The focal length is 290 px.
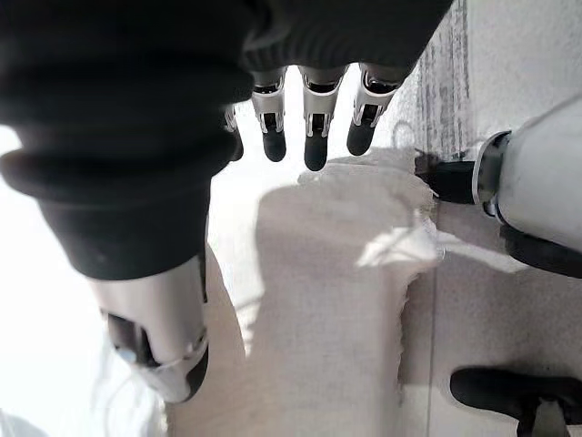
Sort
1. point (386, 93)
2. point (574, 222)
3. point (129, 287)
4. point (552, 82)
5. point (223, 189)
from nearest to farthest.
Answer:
point (129, 287) < point (386, 93) < point (574, 222) < point (223, 189) < point (552, 82)

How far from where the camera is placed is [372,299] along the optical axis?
1.282ft

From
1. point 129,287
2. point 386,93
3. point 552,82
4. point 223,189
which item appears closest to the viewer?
point 129,287

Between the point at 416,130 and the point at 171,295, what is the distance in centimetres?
55.0

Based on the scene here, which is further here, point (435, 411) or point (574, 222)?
point (435, 411)

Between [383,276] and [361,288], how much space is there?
36 mm

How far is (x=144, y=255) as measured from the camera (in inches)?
2.52

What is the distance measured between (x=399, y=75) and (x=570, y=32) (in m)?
0.651

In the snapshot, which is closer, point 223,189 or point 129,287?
point 129,287

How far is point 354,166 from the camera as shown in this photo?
0.342m

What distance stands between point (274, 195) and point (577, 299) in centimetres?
59.1

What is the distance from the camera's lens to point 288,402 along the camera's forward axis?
382 mm

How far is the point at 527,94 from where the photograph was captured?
0.491 meters

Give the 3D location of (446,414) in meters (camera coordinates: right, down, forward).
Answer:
(0.333, 0.356, 0.562)

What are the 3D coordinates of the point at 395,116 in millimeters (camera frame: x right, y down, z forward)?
(203, -200, 495)

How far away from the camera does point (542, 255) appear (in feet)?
0.671

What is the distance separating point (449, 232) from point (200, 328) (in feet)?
1.946

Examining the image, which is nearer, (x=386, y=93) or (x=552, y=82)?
(x=386, y=93)

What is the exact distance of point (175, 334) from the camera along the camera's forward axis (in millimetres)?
76

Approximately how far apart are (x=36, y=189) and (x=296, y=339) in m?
0.357

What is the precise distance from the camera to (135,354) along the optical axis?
0.076 m

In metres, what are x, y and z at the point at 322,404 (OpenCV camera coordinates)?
(0.062, 0.234, 0.393)

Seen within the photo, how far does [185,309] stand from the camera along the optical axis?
76 mm
